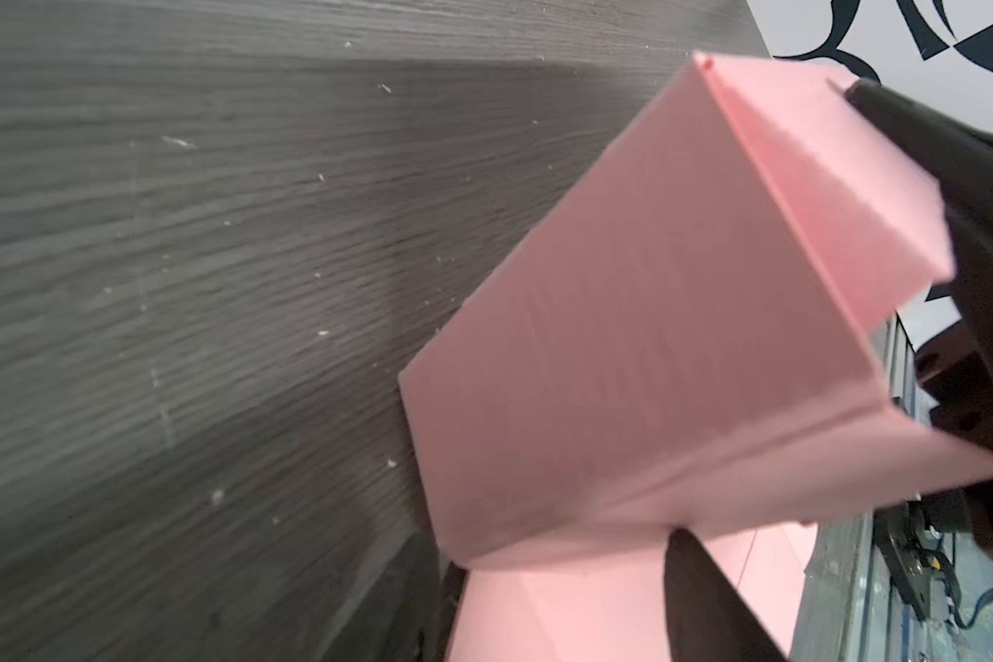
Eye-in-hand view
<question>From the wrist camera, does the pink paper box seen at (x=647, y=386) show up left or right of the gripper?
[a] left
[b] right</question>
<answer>b</answer>
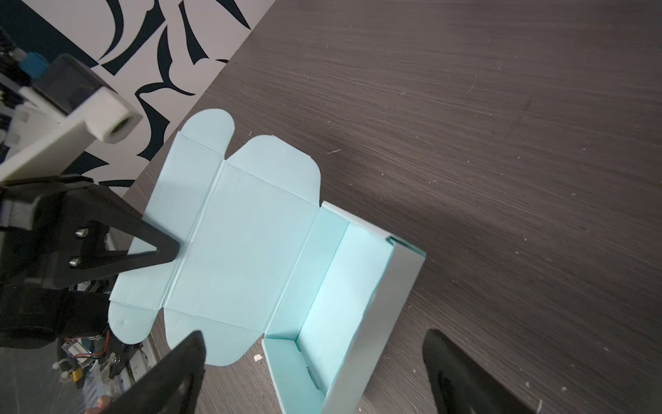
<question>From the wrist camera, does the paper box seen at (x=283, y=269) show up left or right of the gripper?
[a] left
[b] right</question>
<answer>a</answer>
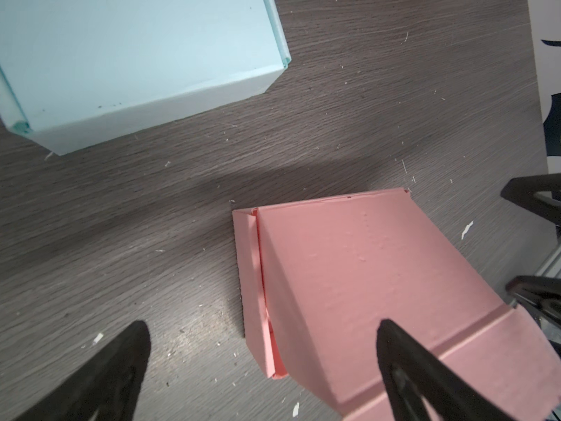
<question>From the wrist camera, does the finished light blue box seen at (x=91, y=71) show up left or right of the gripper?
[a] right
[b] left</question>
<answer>b</answer>
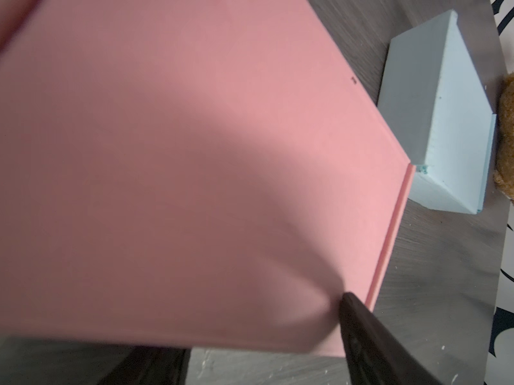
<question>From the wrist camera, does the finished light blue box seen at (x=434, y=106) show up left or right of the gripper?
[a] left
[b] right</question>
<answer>b</answer>
